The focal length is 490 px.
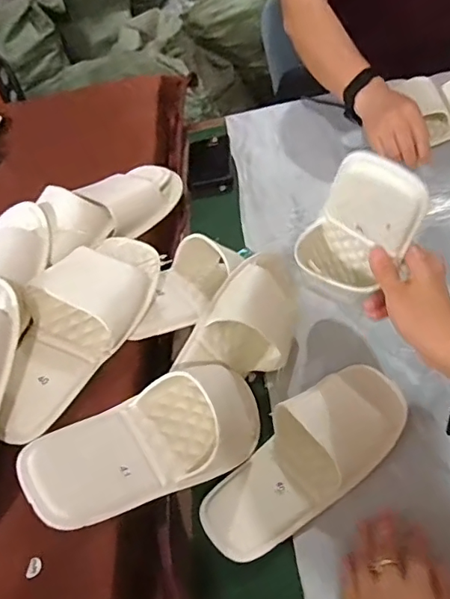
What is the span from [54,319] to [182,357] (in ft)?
0.418

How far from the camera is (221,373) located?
473mm

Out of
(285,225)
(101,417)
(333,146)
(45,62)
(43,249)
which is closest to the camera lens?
(101,417)

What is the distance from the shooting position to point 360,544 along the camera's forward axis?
0.359 metres

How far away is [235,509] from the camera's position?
42.5 cm

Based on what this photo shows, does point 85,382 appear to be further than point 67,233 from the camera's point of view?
No

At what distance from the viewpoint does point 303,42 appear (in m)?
0.850

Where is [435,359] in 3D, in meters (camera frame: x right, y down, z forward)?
(0.171, 0.049, 0.384)

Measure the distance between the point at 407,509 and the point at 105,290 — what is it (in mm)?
341

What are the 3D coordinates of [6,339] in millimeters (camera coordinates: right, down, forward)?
(-183, 36, 435)

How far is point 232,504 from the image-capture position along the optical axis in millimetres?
429

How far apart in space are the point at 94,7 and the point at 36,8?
291 millimetres

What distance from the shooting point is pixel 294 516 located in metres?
0.418

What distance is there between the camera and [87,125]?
89.2 cm

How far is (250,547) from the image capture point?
0.401m

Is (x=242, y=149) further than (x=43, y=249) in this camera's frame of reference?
Yes

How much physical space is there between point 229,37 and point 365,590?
1.716 metres

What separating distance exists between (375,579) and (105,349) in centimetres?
30.6

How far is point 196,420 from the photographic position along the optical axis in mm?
455

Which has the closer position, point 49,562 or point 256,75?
point 49,562

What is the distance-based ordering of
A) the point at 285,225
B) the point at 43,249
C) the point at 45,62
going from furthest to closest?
the point at 45,62 → the point at 285,225 → the point at 43,249

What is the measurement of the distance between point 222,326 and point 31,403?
19.6cm

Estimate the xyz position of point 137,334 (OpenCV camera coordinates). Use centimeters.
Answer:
(-8.5, 3.7, 50.0)
